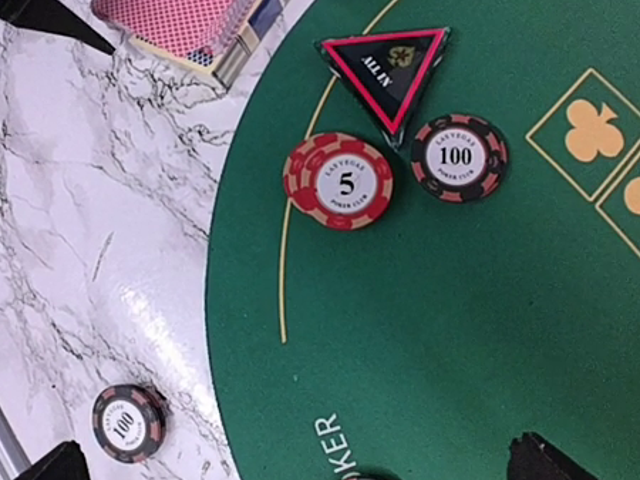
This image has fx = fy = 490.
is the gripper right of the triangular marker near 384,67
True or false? False
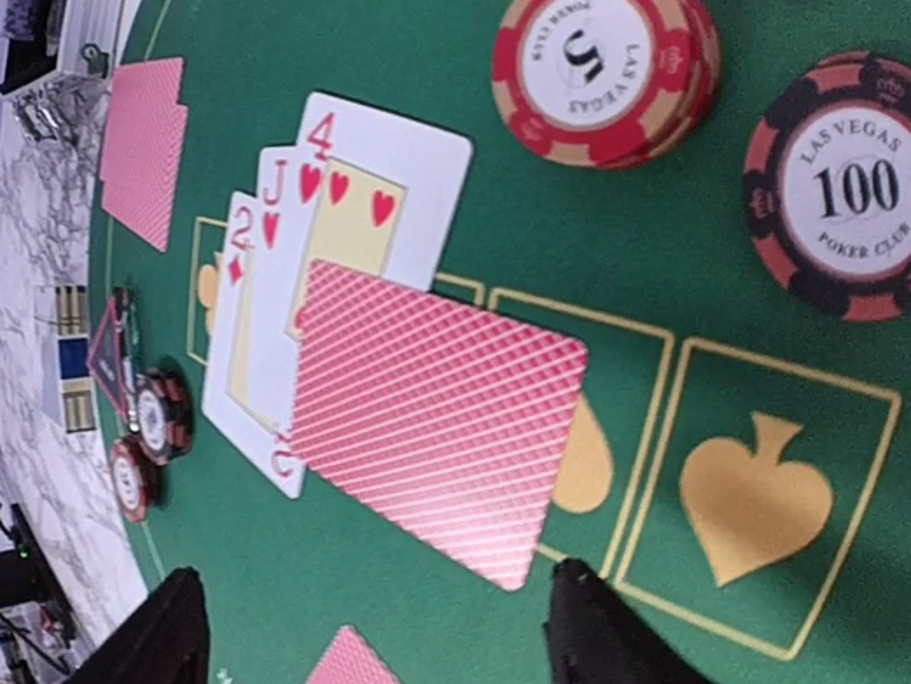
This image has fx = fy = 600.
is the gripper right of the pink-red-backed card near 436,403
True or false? False
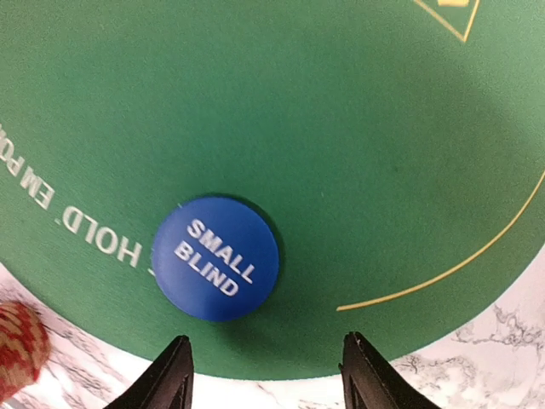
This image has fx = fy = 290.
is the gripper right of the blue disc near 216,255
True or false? True
